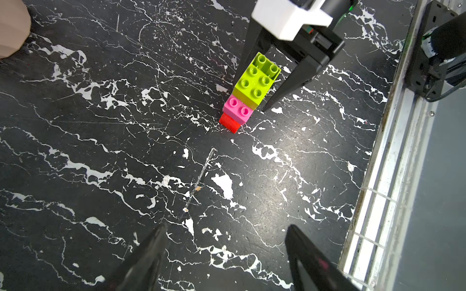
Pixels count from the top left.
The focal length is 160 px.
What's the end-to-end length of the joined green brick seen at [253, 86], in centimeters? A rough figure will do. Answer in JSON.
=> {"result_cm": 5}
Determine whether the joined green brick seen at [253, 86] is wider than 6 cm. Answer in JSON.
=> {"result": false}
